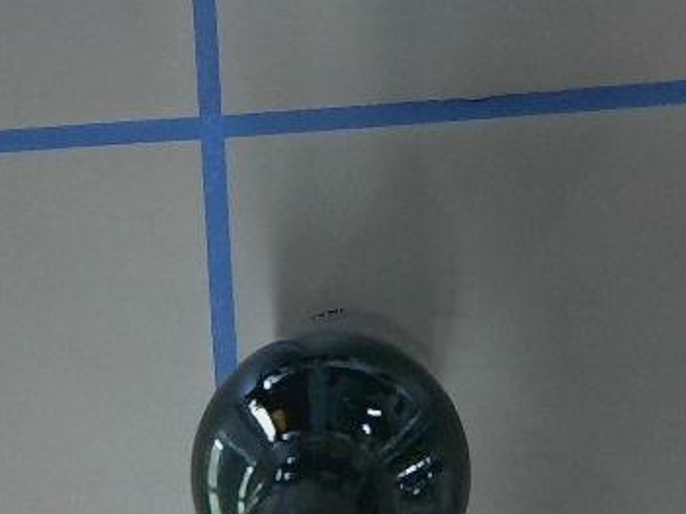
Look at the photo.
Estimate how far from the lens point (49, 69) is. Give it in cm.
roughly 38.4 centimeters
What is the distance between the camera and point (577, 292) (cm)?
roughly 37.7 centimeters
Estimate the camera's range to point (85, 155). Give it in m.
roughly 0.384 meters
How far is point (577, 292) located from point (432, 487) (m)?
roughly 0.176 meters
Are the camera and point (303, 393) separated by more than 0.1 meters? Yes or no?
yes
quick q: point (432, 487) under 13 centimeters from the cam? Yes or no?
no
